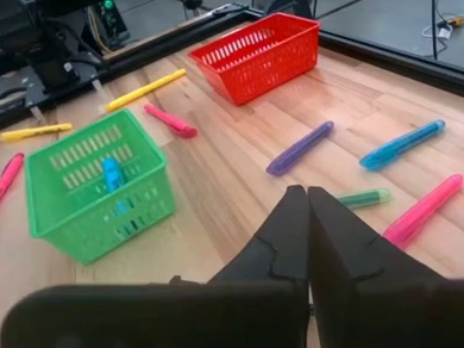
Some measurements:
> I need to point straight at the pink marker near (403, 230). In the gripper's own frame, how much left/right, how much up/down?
Move 8.1 centimeters right and 9.4 centimeters down.
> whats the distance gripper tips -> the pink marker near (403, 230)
That's about 17.7 centimeters.
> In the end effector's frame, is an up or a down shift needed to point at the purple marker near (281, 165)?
Go down.
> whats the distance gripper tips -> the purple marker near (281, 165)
That's about 24.7 centimeters.
